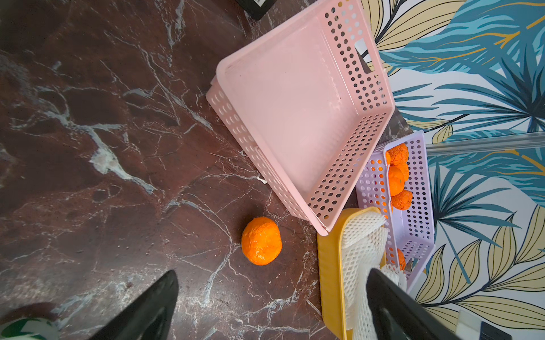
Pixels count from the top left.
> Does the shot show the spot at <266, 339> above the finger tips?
No.
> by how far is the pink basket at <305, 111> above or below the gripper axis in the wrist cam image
Up 14 millimetres.
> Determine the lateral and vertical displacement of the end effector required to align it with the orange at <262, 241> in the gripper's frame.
Left 13 millimetres and down 117 millimetres.
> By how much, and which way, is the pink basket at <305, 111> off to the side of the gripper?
Right 67 millimetres.
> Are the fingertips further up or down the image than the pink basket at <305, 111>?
Down.
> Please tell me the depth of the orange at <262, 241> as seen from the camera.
About 267 millimetres.
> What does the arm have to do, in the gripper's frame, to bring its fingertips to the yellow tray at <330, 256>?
Right 107 millimetres, down 204 millimetres and forward 182 millimetres.
